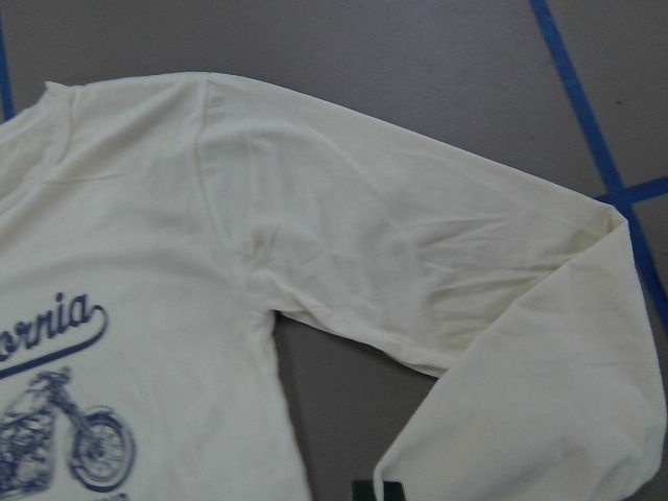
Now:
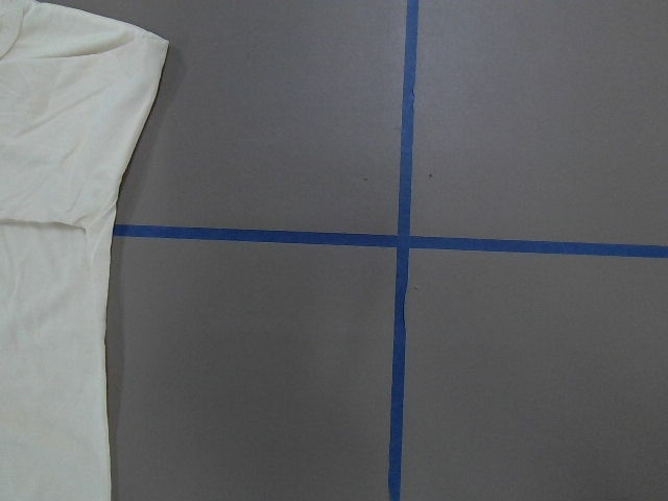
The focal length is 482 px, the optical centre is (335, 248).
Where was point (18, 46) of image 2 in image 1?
[74, 143]
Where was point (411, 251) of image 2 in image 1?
[636, 206]
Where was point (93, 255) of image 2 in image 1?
[234, 348]
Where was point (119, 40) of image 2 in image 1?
[181, 94]
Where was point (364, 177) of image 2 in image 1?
[533, 136]
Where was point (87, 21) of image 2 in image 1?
[139, 87]
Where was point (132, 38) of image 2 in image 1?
[195, 87]
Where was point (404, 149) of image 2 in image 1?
[569, 84]
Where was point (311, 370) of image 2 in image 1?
hidden
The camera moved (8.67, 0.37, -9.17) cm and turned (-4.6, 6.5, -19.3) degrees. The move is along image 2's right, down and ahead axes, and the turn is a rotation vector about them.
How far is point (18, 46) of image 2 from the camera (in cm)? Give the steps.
Match in image 1: (74, 143)
Lens distortion: small
Corrected for the turn = (74, 143) rotated by (4.6, -6.5, 19.3) degrees = (53, -5)
Parallax in y = -5 - 46 = -51 px
Pixels from centre = -5 - 248 = -253 px
Depth = (focal length * move down - pixels from centre * move ahead) / parallax = (482 * 0.37 - (-253) * (-9.17)) / (-51) = (178.34 - 2320.01) / (-51) = -2141.67 / (-51) = 42.0 cm
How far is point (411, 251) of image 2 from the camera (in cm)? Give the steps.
Match in image 1: (636, 206)
Lens distortion: small
Corrected for the turn = (636, 206) rotated by (4.6, -6.5, 19.3) degrees = (569, 259)
Parallax in x = 569 - 411 = 158 px
Pixels from centre = 569 - 335 = 234 px
Depth = (focal length * move right - pixels from centre * move ahead) / parallax = (482 * 8.67 - 234 * (-9.17)) / 158 = (4178.94 - (-2145.78)) / 158 = 6324.72 / 158 = 40.0 cm
